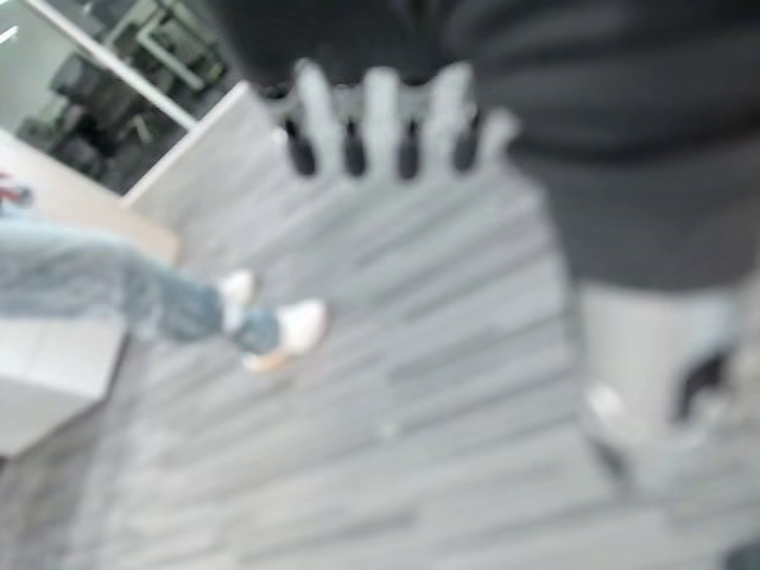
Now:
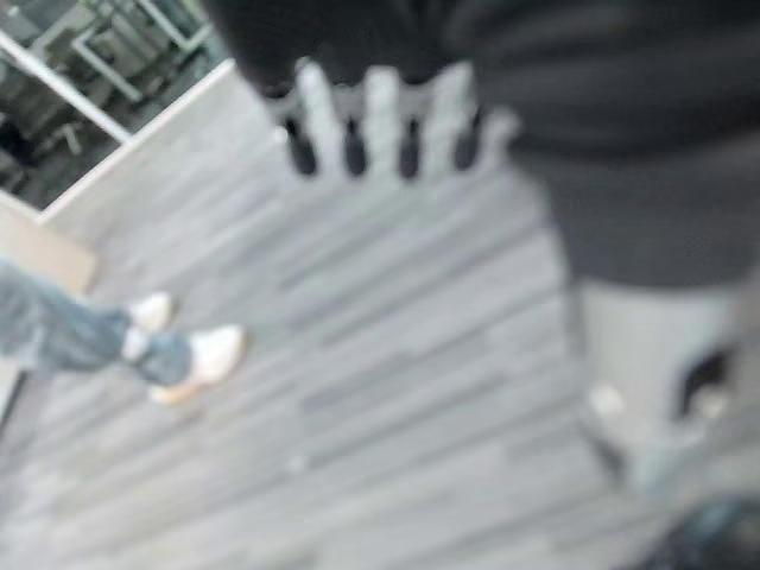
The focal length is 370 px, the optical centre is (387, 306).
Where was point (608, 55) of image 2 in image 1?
on the gripper
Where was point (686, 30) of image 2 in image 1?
on the gripper
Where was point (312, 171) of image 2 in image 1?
on the gripper
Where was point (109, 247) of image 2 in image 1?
[191, 230]
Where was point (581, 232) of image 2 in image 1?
on the gripper
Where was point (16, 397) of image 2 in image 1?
[120, 365]
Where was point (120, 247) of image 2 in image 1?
[201, 229]
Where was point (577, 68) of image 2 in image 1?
on the gripper
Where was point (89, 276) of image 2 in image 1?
[175, 257]
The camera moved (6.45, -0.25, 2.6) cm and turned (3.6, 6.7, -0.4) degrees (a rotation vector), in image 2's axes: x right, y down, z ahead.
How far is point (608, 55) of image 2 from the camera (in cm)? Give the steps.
Same point in image 1: it moves with the camera, so can't triangulate
Depth ≈ 5.9 cm
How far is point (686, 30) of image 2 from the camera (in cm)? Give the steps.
Same point in image 1: it moves with the camera, so can't triangulate
Depth ≈ 6.0 cm
